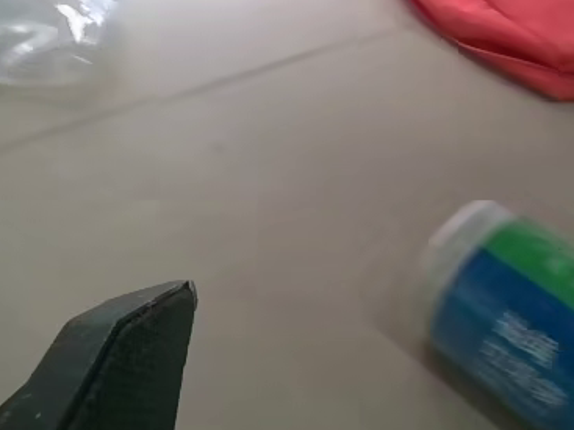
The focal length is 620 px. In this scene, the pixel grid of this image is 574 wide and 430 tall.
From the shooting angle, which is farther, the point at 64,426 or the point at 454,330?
the point at 454,330

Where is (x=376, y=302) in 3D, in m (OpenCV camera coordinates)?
(0.034, 0.033, 0.230)

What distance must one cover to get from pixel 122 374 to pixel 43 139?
250mm

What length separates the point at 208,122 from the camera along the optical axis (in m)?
0.325

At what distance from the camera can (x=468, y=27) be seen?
430 millimetres

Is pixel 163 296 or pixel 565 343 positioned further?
pixel 565 343

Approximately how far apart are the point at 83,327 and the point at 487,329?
0.469ft

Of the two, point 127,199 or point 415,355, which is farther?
point 127,199

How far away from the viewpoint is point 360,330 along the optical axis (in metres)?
0.218

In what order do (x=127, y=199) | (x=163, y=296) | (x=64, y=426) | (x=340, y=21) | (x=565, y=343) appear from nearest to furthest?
1. (x=64, y=426)
2. (x=163, y=296)
3. (x=565, y=343)
4. (x=127, y=199)
5. (x=340, y=21)

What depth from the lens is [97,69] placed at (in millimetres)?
352

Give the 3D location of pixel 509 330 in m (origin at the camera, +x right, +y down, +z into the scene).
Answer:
(0.069, 0.036, 0.184)

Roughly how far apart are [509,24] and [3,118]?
310mm

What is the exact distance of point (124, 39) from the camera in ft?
1.245

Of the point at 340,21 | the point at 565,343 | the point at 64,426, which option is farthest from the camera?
the point at 340,21

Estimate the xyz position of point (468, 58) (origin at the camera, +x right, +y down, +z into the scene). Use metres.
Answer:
(0.124, -0.107, 0.423)

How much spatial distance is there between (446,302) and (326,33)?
0.274 meters

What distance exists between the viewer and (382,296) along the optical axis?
233mm

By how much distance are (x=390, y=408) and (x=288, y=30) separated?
296 mm

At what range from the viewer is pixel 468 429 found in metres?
0.187

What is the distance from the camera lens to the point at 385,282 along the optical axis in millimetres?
239

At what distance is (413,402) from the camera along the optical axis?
194 mm

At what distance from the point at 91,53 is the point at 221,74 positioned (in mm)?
71
